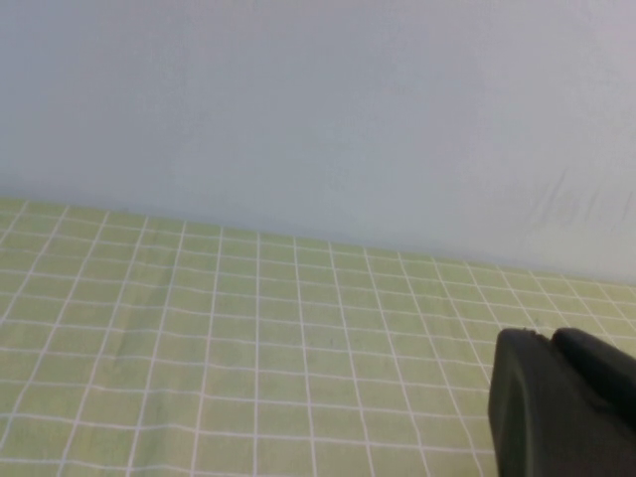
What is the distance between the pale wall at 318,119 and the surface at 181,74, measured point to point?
roughly 165 millimetres
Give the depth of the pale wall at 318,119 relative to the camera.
roughly 718 millimetres
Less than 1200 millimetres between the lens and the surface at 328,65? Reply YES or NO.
YES
